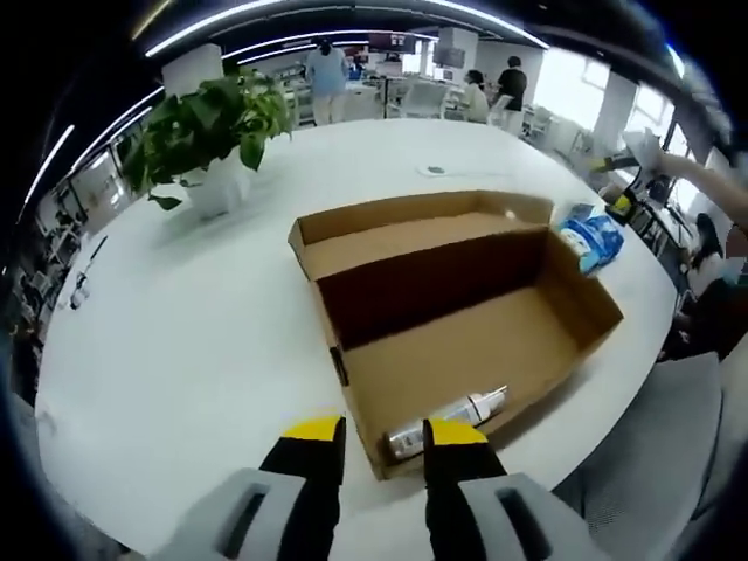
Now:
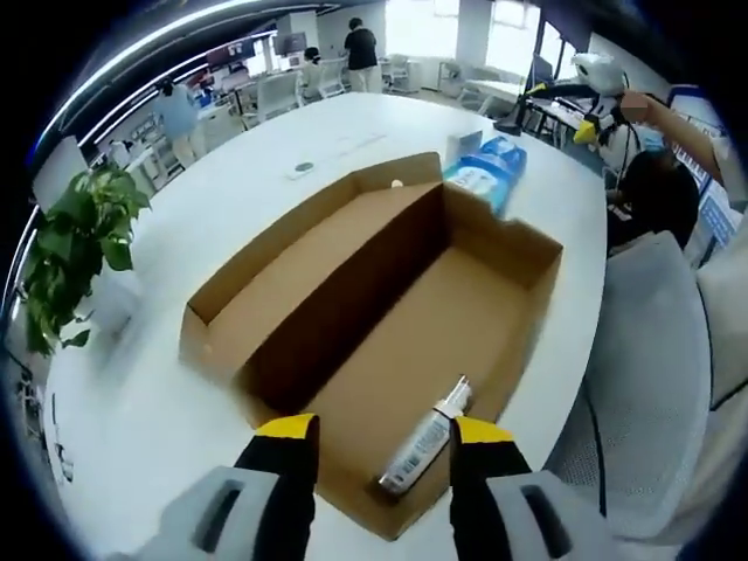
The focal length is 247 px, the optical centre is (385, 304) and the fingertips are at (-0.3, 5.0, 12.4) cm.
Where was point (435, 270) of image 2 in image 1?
[511, 298]
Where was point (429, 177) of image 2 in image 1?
[539, 219]
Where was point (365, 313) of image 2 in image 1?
[442, 301]
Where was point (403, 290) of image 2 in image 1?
[478, 301]
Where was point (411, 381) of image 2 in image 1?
[457, 370]
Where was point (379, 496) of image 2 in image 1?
[381, 452]
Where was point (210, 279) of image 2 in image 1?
[326, 212]
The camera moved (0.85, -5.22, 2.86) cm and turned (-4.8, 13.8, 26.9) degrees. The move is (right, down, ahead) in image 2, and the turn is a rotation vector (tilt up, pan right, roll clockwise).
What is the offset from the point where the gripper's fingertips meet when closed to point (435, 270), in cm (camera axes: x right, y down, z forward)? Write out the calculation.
Same point in image 1: (511, 298)
Lens distortion: too large to triangulate
Depth by eye ≈ 29.4 cm
Right of the camera ≈ 6.0 cm
Down from the camera ≈ -4.2 cm
From the fingertips = (right, down, depth) − fingertips = (6.0, -4.2, 29.4) − (-0.3, 5.0, 12.4) = (6.3, -9.2, 17.0) cm
Is that point where the fingertips would close? no
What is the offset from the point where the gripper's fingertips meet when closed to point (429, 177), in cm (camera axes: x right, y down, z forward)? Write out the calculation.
Same point in image 1: (539, 219)
Lens distortion: too large to triangulate
Depth by eye ≈ 25.9 cm
Right of the camera ≈ 5.1 cm
Down from the camera ≈ -15.0 cm
From the fingertips = (right, down, depth) − fingertips = (5.1, -15.0, 25.9) − (-0.3, 5.0, 12.4) = (5.4, -20.0, 13.5) cm
Is that point where the fingertips would close? no
